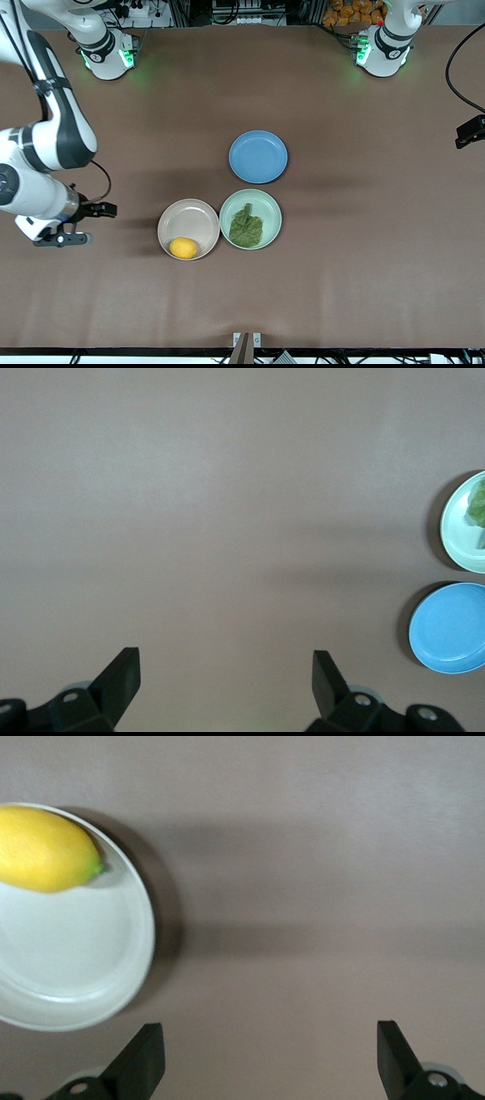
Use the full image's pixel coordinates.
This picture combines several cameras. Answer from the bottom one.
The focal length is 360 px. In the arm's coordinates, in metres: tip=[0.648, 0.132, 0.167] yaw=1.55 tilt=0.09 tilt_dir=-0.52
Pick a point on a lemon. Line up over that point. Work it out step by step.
Lemon: at (40, 849)
Spot straight below the gripper: (289, 923)
Gap right in the picture ≈ -0.182 m
Gap up in the picture ≈ 0.073 m
Picture right, in the arm's axes = (cos(yaw), sin(yaw)) = (cos(1.55), sin(1.55)) = (0.021, 1.000)
Picture up, in the arm's axes = (-sin(yaw), cos(yaw)) = (-1.000, 0.021)
Move = gap right * picture right + gap up * picture up = -0.182 * (0.021, 1.000) + 0.073 * (-1.000, 0.021) = (-0.077, -0.180) m
Target = tip + move = (0.648, 0.132) + (-0.077, -0.180) = (0.571, -0.048) m
Distance to move = sqrt((-0.077)^2 + (-0.180)^2) = 0.196 m
Lined up before the move (within 0.02 m)? 0.196 >= 0.02, so no
